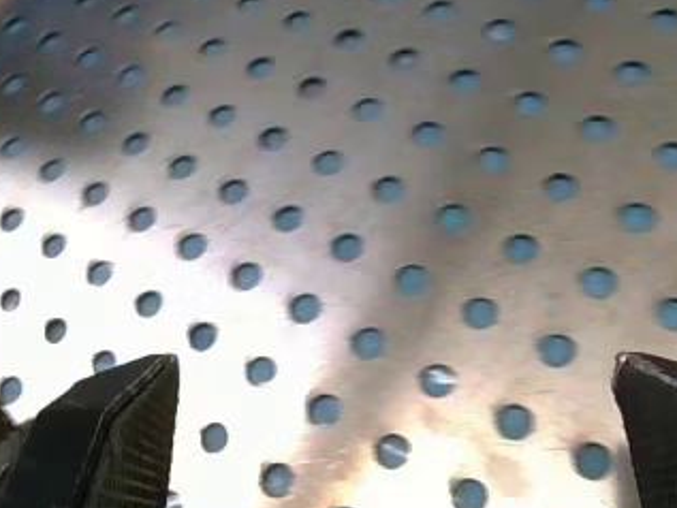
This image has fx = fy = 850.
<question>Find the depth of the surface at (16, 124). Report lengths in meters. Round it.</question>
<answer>0.21m</answer>
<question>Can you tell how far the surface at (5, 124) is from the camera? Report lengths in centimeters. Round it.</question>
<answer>21cm</answer>
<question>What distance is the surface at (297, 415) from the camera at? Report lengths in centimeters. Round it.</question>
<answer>16cm</answer>
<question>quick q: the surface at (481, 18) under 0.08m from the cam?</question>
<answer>no</answer>
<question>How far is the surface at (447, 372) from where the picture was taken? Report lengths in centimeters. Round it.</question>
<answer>16cm</answer>
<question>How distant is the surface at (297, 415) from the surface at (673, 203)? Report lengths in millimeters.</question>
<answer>82mm</answer>
